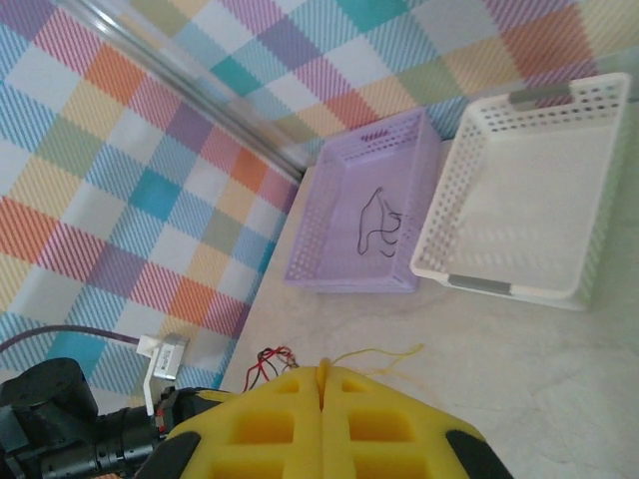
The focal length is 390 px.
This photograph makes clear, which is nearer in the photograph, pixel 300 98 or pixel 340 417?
pixel 340 417

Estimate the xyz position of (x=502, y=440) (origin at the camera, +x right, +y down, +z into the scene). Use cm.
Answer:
(21.9, 23.3, 45.3)

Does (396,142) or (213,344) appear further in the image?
(213,344)

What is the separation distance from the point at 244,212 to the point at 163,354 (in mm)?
610

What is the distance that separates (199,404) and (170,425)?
3.5cm

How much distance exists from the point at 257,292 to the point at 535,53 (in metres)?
0.75

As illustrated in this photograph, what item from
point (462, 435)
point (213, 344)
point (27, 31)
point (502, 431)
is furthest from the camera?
point (213, 344)

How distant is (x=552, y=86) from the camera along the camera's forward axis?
52.2 cm

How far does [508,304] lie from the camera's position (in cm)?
51.8

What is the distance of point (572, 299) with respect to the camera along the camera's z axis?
0.42 meters

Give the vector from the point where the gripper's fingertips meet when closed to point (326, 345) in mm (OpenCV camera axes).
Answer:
(20, 154, 613)

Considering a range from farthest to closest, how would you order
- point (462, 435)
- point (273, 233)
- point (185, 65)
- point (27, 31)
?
1. point (273, 233)
2. point (185, 65)
3. point (27, 31)
4. point (462, 435)

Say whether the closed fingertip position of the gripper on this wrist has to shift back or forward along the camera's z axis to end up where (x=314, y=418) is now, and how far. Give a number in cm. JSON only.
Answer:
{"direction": "back", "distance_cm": 2.5}

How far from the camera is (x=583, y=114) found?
1.737 ft

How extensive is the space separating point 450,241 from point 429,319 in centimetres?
12.4

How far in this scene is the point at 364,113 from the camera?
2.525ft

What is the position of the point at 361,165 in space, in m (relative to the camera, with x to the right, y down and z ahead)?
(0.104, -0.167, 0.865)

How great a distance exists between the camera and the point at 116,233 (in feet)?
2.54

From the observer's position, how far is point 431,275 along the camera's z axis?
1.710ft

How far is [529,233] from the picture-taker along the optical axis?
0.54m

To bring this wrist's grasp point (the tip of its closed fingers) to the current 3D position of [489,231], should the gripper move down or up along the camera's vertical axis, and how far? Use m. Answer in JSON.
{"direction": "up", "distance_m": 0.050}

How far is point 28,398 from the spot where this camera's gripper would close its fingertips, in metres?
0.36

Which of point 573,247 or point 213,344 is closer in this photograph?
point 573,247

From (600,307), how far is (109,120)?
859 millimetres

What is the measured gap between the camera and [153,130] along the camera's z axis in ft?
2.70

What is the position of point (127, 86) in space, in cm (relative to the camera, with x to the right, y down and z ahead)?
(-38.1, -31.4, 79.0)

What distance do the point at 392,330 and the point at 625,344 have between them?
29.6cm
